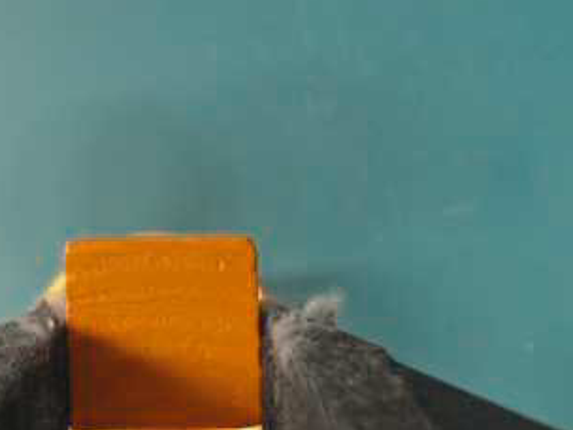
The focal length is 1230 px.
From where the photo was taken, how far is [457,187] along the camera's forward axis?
0.33 metres

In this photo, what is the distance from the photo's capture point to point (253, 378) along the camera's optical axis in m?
0.15

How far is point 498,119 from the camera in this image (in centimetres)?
33.0

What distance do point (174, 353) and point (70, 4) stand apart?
7.53 inches

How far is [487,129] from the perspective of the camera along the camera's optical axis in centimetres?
33.0

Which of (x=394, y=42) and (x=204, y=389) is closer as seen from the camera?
(x=204, y=389)

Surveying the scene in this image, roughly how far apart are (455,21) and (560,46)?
0.093ft

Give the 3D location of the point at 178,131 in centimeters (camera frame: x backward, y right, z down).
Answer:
(-32.4, -2.9, -2.2)

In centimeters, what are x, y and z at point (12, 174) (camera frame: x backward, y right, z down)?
(-32.1, -7.2, -1.1)

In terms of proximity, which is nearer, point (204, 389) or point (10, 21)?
point (204, 389)

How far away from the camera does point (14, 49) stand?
12.71 inches

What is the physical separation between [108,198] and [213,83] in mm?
41

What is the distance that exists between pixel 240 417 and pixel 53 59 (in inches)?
7.51

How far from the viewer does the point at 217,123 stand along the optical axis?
325 mm

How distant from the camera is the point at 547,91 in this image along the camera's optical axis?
0.33 metres

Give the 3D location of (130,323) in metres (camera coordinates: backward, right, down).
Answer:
(-0.153, -0.020, 0.014)

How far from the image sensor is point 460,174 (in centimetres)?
32.9

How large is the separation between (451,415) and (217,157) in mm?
222

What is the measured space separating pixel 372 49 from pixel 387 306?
6.8cm

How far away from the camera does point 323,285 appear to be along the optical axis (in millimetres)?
324

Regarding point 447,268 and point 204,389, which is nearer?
point 204,389
